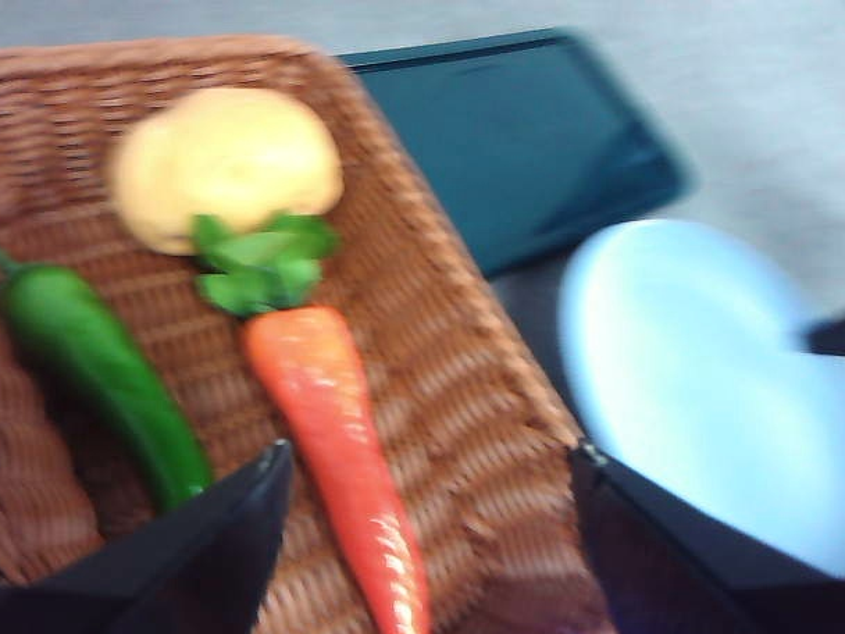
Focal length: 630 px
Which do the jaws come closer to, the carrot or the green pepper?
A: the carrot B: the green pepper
A
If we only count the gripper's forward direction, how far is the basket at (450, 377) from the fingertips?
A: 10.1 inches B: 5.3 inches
B
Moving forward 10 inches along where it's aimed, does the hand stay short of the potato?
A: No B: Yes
A
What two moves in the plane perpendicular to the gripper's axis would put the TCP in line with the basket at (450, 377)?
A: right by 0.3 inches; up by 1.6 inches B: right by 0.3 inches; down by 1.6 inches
B
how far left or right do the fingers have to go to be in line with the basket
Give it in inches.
Right by 0.3 inches
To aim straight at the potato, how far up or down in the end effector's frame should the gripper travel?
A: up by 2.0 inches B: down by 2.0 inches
A
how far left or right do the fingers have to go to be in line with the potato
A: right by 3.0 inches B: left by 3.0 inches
B
